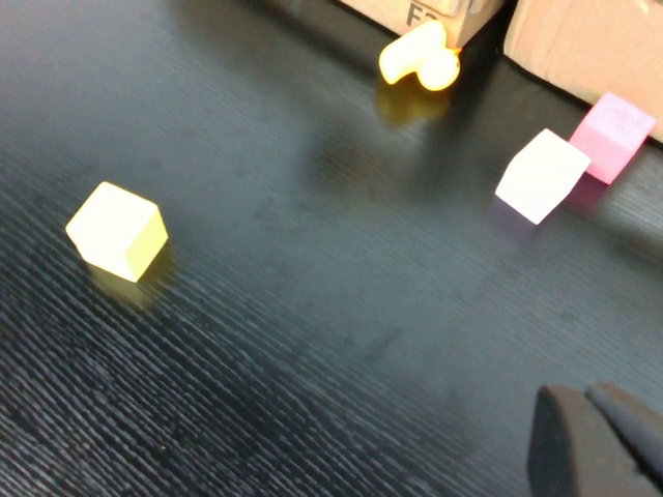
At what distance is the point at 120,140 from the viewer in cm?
40.8

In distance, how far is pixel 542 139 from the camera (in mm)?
388

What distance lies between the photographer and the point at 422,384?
0.344 metres

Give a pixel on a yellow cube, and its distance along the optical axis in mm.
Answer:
(116, 230), 338 mm

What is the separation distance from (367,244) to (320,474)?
0.138 metres

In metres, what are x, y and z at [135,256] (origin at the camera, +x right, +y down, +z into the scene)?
(-0.107, -0.003, 0.347)

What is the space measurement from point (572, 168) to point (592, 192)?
4.9 cm

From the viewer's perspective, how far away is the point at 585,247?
39.5cm

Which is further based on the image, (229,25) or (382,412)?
(229,25)

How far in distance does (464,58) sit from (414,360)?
0.243m

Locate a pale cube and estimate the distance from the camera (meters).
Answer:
(541,176), 0.376 meters

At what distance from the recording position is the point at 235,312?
0.357 metres

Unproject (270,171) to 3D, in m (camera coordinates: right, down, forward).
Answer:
(-0.038, -0.059, 0.406)

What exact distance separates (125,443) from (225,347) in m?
0.069

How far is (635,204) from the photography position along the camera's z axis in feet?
1.360

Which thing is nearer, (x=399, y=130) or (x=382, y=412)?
(x=382, y=412)

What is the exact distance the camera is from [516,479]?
1.063 feet

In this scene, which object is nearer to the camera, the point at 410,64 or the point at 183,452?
the point at 183,452

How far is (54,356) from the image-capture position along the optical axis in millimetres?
337
